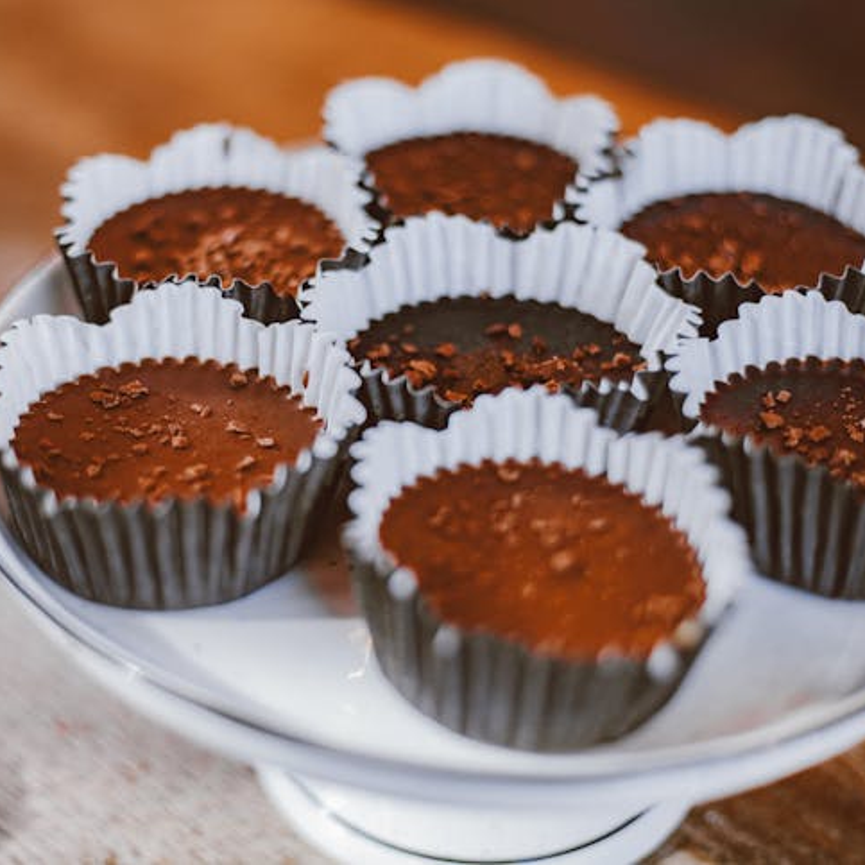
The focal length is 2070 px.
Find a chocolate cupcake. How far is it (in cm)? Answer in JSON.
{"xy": [538, 568], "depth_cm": 35.3}
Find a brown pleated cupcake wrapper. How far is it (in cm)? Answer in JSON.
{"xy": [498, 665], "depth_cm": 32.8}
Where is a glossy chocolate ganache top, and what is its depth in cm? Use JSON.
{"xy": [545, 557], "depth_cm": 35.6}
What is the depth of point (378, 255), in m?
0.428
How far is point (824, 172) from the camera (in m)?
0.464
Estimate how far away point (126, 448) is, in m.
0.383
